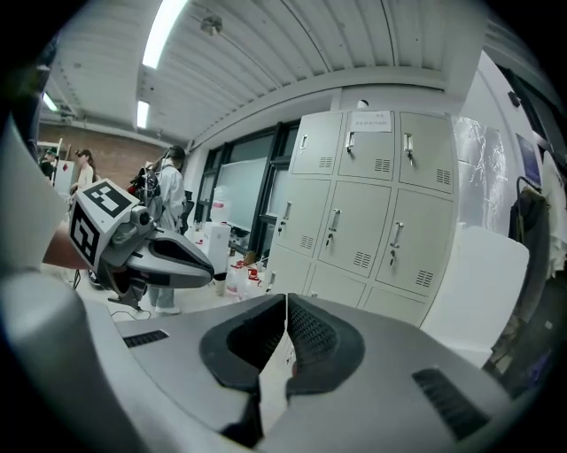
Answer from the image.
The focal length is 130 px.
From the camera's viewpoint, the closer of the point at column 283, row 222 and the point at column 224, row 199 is the point at column 283, row 222.
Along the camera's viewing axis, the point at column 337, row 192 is 0.643m out.
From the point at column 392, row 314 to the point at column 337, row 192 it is 0.652m.
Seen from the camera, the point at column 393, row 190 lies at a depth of 0.493m.
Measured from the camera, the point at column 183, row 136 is 3.152m away.
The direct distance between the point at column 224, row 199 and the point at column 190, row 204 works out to 1.351m.
